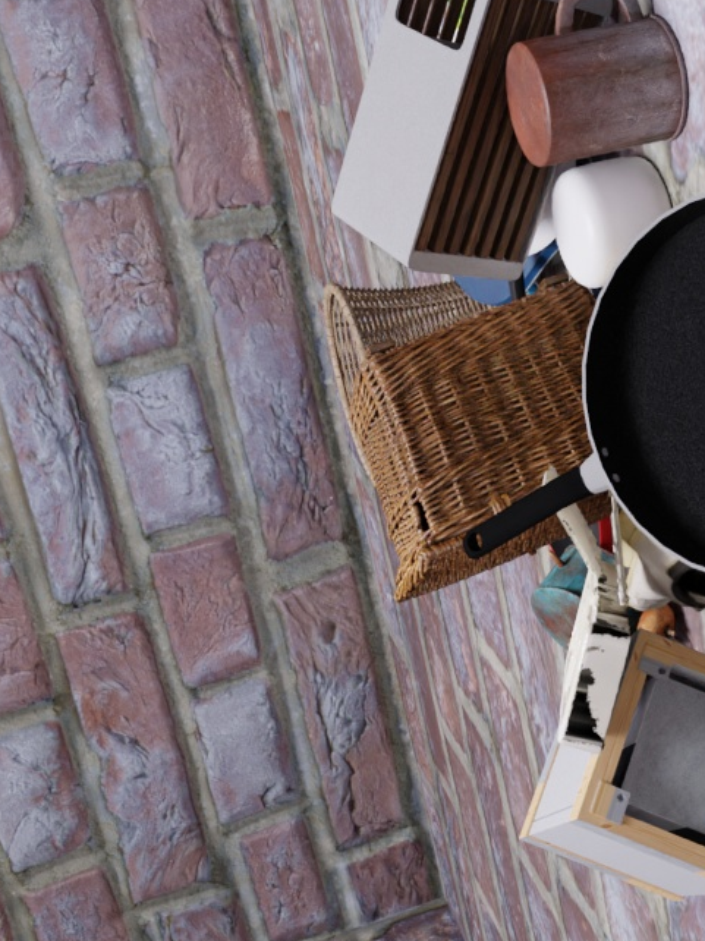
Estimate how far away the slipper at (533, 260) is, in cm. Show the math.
Edge pixels: (457, 285), (551, 205)
True size across the line of sight ≈ 11.6 cm
Size in the image = sqrt((551 - 457)^2 + (285 - 205)^2) = 123 px
Focal length ≈ 1340 px
Depth = focal length * true size / size in the image = 1340 * 11.6 / 123 = 126.4 cm
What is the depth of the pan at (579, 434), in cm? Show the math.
Edge pixels: (565, 275), (574, 545)
True size across the line of sight ≈ 25.9 cm
Size in the image = sqrt((574 - 565)^2 + (545 - 275)^2) = 270 px
Depth = focal length * true size / size in the image = 1340 * 25.9 / 270 = 128.5 cm
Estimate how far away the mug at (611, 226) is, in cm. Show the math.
Edge pixels: (602, 160), (602, 287)
True size across the line of sight ≈ 9.9 cm
Size in the image = 287 - 160 = 127 px
Depth = focal length * true size / size in the image = 1340 * 9.9 / 127 = 104.5 cm
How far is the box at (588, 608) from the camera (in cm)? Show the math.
Edge pixels: (566, 507), (566, 740)
True size across the line of sight ≈ 16.4 cm
Size in the image = 740 - 507 = 233 px
Depth = focal length * true size / size in the image = 1340 * 16.4 / 233 = 94.3 cm
